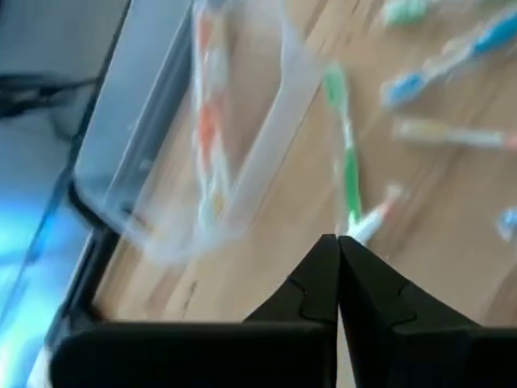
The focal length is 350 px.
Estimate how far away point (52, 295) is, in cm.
182.9
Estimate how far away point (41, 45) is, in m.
1.831
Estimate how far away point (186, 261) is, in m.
0.348
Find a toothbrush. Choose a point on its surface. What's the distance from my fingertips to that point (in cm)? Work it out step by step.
Where the fingertips would meet: at (337, 257), depth ≈ 11.0 cm
Toothbrush: at (335, 79), depth ≈ 28.0 cm
Ahead = object depth - fingertip depth = 28.0 - 11.0 = 17.0 cm
Right of the fingertips ≈ 1.5 cm
Down from the fingertips ≈ -11.4 cm
Distance = √(ahead² + right² + down²) = √(17.0² + 1.5² + (-11.4)²) = 20.5 cm
